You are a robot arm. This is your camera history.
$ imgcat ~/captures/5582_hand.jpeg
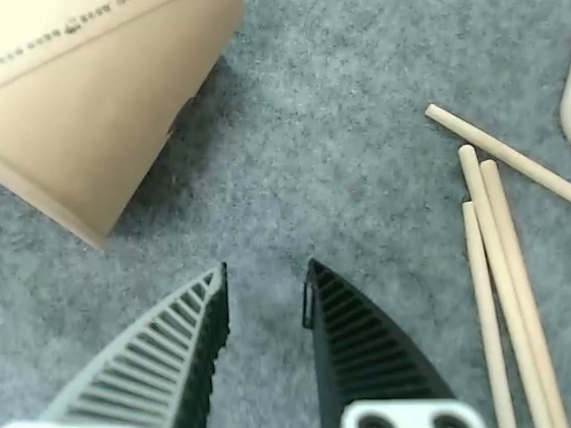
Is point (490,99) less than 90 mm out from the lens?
no
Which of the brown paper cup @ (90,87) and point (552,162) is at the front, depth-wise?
The brown paper cup @ (90,87) is the nearer one.
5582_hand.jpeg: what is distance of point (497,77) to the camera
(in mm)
Maybe 175 mm.
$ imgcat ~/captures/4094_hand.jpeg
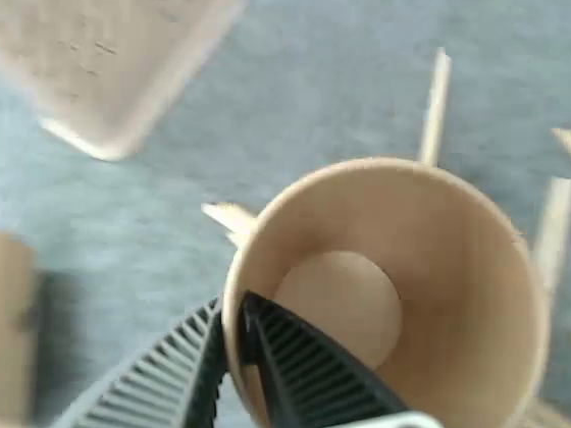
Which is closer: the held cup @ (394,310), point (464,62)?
The held cup @ (394,310).
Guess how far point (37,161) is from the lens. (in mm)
I'd say 250 mm.
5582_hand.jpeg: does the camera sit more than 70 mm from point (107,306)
yes
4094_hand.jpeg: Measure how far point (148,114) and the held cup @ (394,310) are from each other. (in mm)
Somewhere around 165 mm.
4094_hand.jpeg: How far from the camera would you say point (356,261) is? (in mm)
I'd say 191 mm.
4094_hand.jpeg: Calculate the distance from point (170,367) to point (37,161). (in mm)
202 mm or so.
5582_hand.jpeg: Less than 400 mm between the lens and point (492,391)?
yes
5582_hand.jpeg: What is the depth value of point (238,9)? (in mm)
144 mm.
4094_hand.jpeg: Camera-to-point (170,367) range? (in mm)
94 mm or so.
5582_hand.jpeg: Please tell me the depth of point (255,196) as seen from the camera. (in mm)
Roughly 165 mm.
